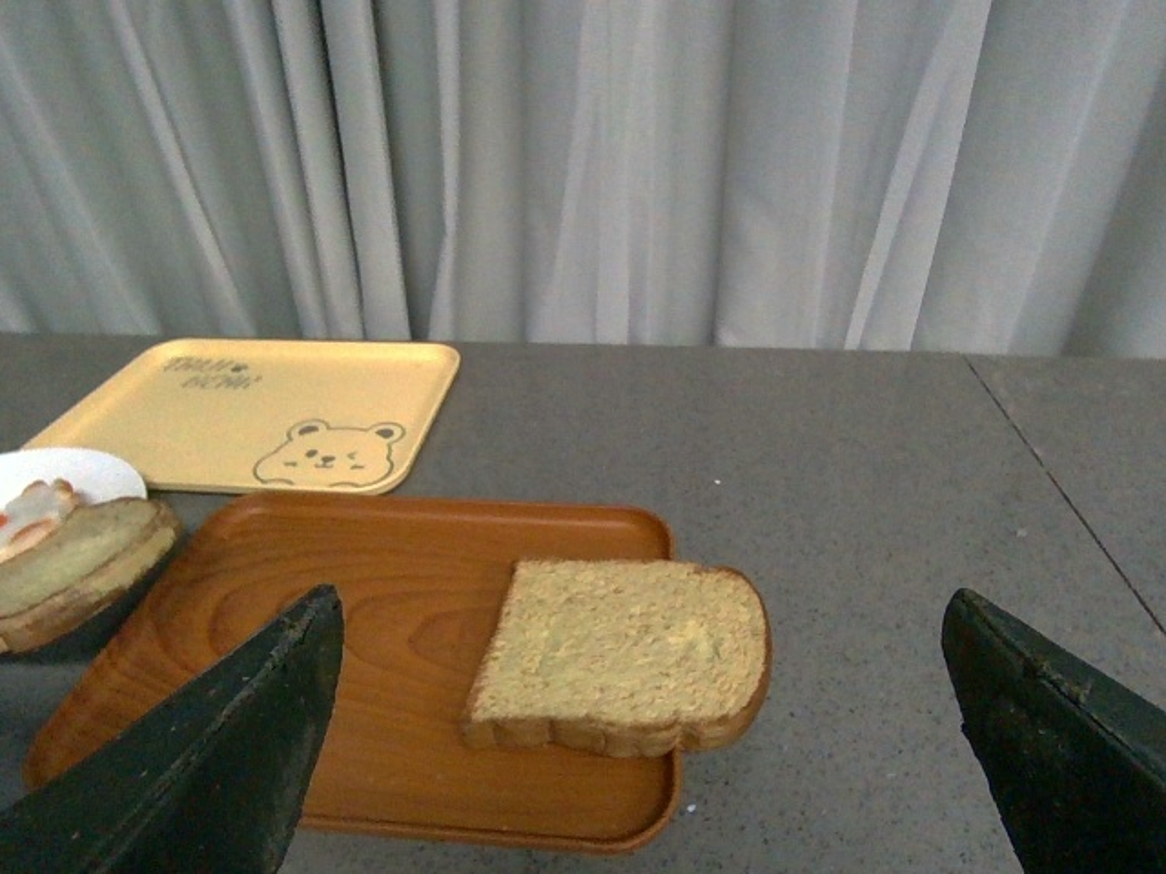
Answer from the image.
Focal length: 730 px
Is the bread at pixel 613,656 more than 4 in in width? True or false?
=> true
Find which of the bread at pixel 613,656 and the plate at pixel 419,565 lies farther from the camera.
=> the plate
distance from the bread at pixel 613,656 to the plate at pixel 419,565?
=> approx 153 mm
